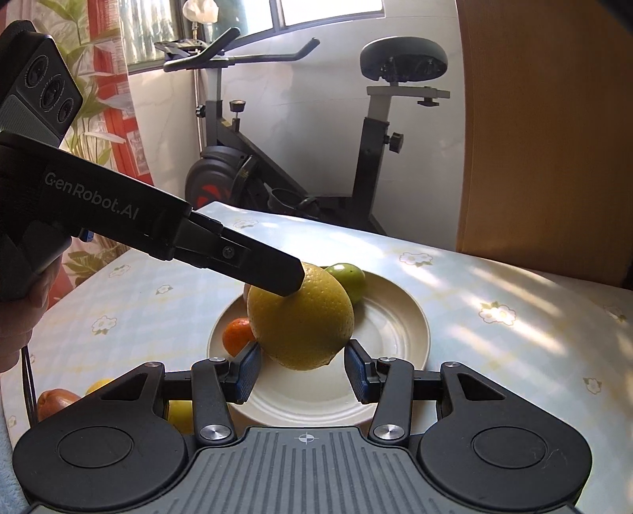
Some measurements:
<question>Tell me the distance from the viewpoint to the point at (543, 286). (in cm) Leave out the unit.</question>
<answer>28.4</answer>
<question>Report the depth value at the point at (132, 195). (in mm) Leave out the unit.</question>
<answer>72</answer>
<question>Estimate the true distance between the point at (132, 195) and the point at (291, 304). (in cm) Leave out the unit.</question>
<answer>7.6</answer>
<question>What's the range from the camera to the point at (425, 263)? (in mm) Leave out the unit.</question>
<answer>360</answer>
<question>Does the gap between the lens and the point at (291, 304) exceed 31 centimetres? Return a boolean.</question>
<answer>false</answer>
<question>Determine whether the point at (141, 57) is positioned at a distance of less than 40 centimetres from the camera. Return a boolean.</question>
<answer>false</answer>
